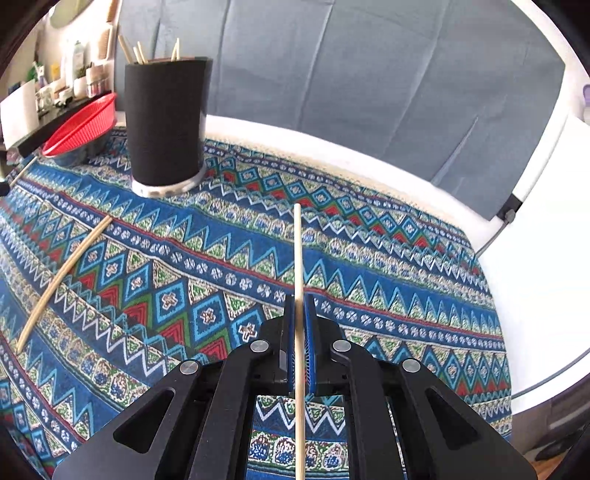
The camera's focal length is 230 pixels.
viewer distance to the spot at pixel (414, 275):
26 cm
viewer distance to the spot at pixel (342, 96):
38 cm
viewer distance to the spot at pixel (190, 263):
19 cm
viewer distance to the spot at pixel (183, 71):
15 cm
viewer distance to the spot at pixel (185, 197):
25 cm
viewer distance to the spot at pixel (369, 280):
23 cm
